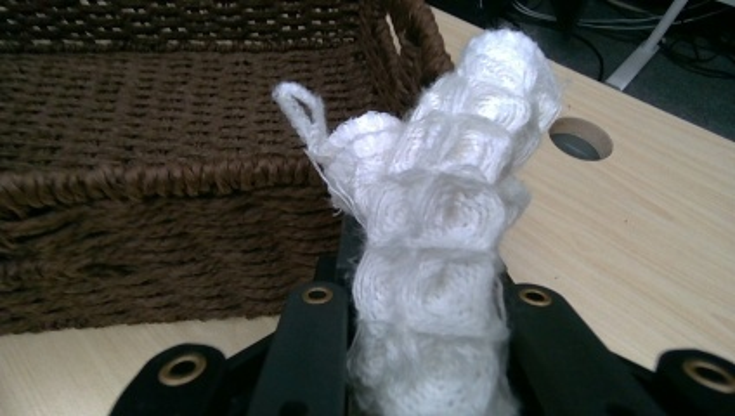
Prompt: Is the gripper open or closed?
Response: closed on a white knitted item

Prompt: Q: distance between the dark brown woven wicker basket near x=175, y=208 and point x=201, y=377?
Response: ~7.3 centimeters.

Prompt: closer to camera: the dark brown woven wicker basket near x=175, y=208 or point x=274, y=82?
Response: The dark brown woven wicker basket near x=175, y=208.

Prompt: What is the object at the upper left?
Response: a dark brown woven basket

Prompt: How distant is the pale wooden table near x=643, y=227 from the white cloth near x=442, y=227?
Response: ~25.0 centimeters.

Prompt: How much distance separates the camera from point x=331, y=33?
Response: ~34.1 centimeters.

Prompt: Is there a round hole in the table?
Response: Yes, the table has a round hole in it.

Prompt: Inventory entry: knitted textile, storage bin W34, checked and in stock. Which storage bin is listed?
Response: bin W34

